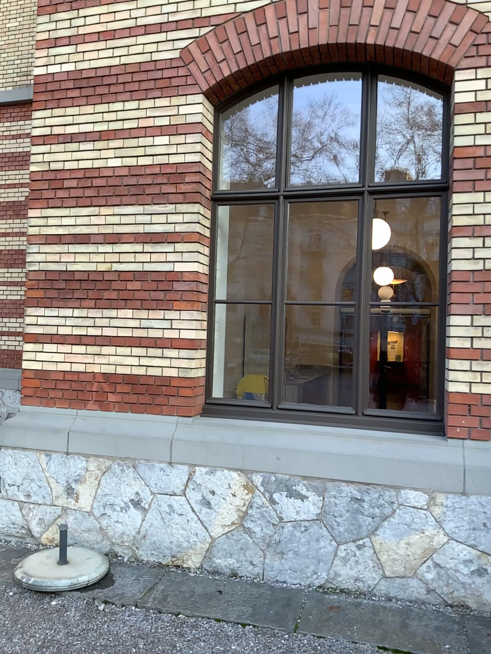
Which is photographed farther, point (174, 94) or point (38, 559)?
point (174, 94)

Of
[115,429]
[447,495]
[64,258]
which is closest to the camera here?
[447,495]

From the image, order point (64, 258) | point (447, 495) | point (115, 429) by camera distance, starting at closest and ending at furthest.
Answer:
point (447, 495) < point (115, 429) < point (64, 258)

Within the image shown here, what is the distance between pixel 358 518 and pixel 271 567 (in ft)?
2.20

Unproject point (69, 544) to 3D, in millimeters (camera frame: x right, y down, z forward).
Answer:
(-1242, 1589, 3840)

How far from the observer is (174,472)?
12.4 ft

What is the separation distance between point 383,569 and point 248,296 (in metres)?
2.22

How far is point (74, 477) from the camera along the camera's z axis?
4020 mm

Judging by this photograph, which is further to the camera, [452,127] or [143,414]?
[143,414]

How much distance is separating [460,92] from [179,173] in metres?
1.96

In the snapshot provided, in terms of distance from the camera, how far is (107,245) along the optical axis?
162 inches

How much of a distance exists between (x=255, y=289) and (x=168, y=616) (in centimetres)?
245

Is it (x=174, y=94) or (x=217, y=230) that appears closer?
(x=174, y=94)

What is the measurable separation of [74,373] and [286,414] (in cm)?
165

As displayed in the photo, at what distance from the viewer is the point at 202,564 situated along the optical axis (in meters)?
3.67

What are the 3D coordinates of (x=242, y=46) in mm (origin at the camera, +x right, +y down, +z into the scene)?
(-11, -1949, 3857)

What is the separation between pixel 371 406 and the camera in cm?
379

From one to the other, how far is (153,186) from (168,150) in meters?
0.28

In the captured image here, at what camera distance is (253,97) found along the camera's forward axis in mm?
4145

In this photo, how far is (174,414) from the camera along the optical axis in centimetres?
391

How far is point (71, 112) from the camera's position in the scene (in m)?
4.23

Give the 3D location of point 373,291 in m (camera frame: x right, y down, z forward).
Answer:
(0.91, -0.20, 3.83)

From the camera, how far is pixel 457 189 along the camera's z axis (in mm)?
3422
